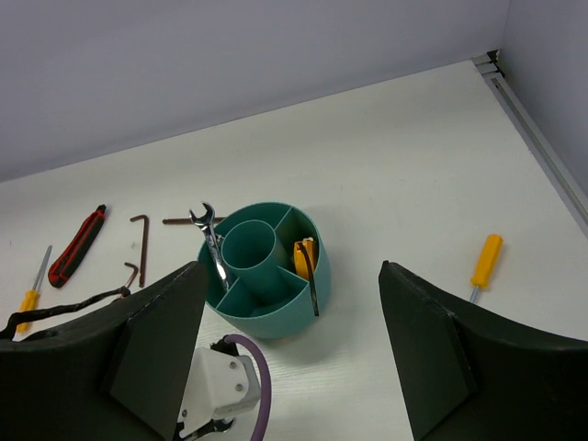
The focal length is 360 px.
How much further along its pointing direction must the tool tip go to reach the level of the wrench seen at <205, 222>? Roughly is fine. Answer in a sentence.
The wrench seen at <205, 222> lies ahead of the gripper tips, along the gripper axis, by 8 in.
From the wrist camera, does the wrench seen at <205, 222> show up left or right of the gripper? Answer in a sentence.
Aligning the TCP with the wrench seen at <205, 222> requires a shift to the left.
